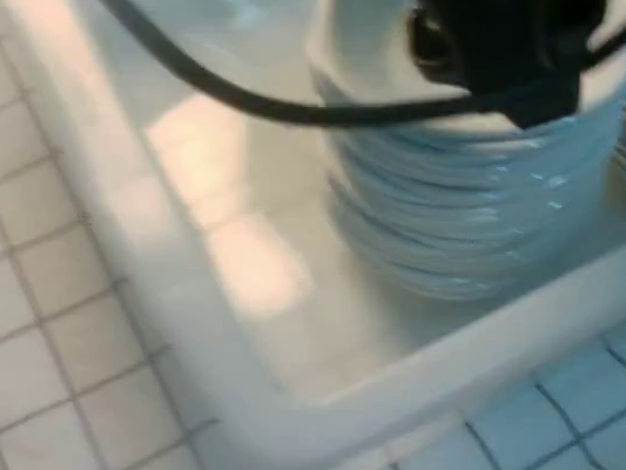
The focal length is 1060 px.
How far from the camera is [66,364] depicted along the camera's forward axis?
21.05 inches

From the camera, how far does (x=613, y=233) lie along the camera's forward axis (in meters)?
0.528

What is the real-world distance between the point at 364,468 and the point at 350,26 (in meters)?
0.201

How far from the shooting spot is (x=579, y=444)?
0.484 meters

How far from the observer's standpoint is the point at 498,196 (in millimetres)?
425

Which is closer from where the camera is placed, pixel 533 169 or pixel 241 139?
pixel 533 169

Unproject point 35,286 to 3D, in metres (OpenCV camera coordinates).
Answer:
(-0.140, 0.026, 0.560)

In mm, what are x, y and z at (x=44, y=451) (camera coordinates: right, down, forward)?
(-125, 102, 512)

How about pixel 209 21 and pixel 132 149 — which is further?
pixel 209 21

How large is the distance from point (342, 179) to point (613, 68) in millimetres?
122

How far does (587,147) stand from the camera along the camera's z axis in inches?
16.58

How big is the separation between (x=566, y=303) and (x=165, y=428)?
0.742 ft

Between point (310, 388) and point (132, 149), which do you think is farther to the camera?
point (310, 388)

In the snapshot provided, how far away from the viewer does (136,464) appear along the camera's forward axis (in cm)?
50.4

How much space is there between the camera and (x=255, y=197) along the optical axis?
0.574m

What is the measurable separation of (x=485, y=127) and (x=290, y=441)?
0.444 feet

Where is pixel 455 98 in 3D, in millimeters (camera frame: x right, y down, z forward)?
(48, -46, 359)

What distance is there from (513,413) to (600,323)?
0.454 feet

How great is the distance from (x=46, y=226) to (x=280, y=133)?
13.3cm

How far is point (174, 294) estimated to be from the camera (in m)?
0.389

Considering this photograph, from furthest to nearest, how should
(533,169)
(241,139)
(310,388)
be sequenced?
(241,139)
(310,388)
(533,169)

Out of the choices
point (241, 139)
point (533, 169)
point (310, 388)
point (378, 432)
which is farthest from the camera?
point (241, 139)

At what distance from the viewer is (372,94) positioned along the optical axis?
0.423 meters
